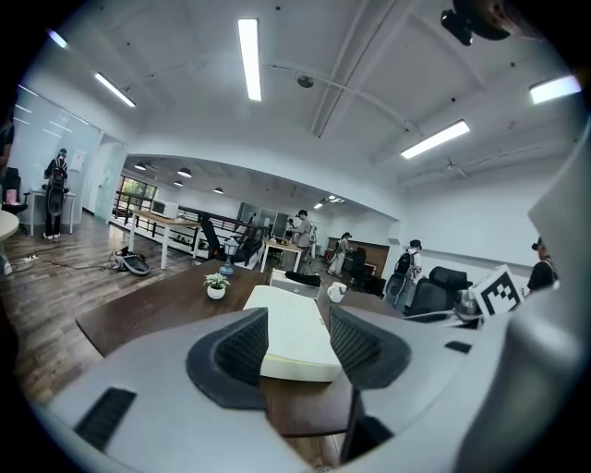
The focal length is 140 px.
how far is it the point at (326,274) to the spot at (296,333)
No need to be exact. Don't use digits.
four hundred centimetres

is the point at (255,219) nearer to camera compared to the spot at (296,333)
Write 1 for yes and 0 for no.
0

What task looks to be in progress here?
The gripper seems to be picking up or moving a pale, block-shaped object at a brown table.

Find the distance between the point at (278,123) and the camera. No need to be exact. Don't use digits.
two hundred sixty-six centimetres

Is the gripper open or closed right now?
Partly open, around an object

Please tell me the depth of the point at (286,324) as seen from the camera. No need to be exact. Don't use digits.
thirty-three centimetres

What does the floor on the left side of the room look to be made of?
It looks like wood or wood-effect planks.

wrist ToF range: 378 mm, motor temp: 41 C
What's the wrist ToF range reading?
The wrist ToF range reads 378 mm.

